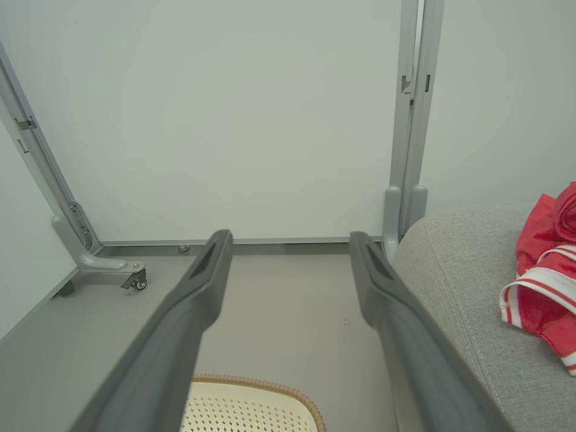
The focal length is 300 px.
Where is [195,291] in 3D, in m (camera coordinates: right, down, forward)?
(-0.026, 0.021, 0.079)

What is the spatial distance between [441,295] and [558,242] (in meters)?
0.123

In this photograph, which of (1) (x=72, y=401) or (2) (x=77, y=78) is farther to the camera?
(2) (x=77, y=78)

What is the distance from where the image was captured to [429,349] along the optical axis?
2.46 inches

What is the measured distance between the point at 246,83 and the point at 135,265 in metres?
0.626

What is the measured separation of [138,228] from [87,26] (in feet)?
1.859

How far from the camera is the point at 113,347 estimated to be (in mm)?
721

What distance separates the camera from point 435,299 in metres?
0.347

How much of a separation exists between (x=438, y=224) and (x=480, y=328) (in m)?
0.197

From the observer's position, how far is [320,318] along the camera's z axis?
73.9 centimetres

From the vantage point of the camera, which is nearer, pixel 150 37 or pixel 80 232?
pixel 150 37

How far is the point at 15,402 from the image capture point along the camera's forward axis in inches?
23.88

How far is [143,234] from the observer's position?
0.983 metres

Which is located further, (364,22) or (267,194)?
(267,194)

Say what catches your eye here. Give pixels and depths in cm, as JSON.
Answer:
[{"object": "seat", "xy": [467, 287], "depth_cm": 32.6}]

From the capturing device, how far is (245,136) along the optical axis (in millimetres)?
776

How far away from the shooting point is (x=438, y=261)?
0.383 meters

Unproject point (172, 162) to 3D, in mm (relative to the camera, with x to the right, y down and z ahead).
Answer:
(-325, -152, 837)
